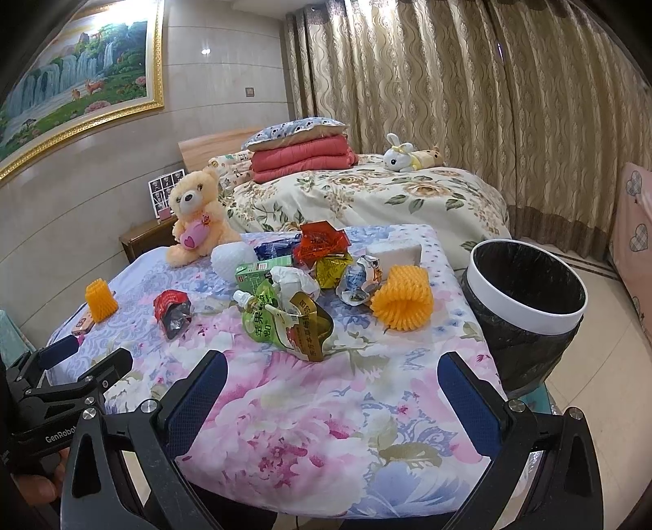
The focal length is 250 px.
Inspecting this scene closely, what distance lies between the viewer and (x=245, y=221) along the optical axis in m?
1.214

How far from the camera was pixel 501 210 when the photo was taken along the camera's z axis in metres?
1.054

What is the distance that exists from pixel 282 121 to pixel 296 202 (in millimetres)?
1523

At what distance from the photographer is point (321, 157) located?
123.3 cm

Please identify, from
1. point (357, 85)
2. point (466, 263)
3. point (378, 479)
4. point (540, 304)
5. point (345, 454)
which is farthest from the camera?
point (357, 85)

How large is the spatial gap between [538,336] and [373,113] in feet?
6.611

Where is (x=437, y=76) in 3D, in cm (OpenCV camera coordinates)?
(75.1, -144.5, 122.0)

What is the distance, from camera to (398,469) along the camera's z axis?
14.0cm

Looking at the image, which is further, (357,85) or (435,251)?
(357,85)

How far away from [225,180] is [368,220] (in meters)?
1.045

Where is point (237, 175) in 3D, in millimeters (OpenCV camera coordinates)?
(-605, -671, 1438)

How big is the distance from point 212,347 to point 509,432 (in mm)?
306

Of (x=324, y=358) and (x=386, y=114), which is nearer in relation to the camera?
(x=324, y=358)

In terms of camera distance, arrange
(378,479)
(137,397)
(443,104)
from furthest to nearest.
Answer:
1. (443,104)
2. (137,397)
3. (378,479)

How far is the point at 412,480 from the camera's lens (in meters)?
0.130

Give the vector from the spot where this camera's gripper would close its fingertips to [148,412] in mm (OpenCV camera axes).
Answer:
(-61, 7, -72)

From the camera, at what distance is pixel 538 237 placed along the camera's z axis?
1394 mm

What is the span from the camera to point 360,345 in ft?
0.845

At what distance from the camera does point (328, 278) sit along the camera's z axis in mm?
353

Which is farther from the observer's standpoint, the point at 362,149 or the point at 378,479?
the point at 362,149

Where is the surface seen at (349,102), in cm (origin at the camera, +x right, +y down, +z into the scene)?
(15.0, -145.4, 168.4)

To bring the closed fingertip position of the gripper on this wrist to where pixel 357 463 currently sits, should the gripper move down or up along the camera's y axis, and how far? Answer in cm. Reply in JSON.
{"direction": "down", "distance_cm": 10.0}

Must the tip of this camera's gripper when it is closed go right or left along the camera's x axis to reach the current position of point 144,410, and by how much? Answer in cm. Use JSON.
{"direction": "left", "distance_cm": 6.4}

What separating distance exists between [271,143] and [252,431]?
1386 millimetres

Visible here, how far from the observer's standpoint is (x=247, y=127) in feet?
5.603

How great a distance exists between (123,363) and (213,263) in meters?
0.243

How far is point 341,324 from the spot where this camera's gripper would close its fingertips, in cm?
16.1
